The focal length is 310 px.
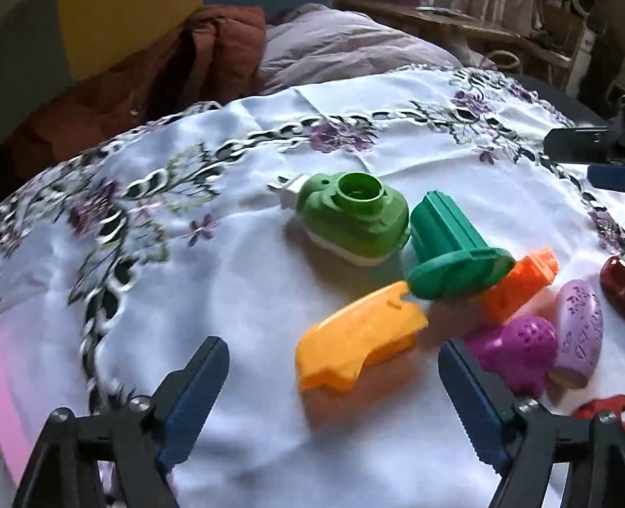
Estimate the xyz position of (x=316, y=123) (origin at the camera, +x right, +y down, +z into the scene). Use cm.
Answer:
(0.3, -12.5, 28.0)

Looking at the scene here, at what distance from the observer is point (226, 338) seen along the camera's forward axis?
0.496 ft

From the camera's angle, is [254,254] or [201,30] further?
[201,30]

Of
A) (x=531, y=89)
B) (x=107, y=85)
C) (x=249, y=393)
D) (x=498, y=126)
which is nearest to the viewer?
(x=249, y=393)

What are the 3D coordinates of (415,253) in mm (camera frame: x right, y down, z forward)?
(63, 0, 184)

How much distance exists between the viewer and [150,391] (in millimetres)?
131

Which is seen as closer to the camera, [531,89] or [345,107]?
[345,107]

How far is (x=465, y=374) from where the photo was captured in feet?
0.271

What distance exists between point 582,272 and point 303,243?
0.696 feet

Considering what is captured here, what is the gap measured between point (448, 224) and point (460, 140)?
0.165 meters

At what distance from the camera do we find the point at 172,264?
0.180 metres

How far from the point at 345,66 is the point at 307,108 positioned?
0.690ft

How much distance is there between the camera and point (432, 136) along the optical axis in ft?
0.891

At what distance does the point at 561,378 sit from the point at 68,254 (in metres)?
0.343

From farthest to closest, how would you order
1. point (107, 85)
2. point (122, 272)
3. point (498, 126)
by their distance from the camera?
point (107, 85) → point (498, 126) → point (122, 272)

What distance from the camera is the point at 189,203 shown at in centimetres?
21.5

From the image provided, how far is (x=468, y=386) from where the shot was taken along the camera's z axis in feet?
0.261

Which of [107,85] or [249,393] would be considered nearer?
[249,393]

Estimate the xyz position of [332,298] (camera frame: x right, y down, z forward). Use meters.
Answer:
(0.011, 0.024, 0.167)

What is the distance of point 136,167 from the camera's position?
249 mm

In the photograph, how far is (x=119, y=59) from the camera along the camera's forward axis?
53.6 centimetres

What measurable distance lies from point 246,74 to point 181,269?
425 mm

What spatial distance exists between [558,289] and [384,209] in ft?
0.452
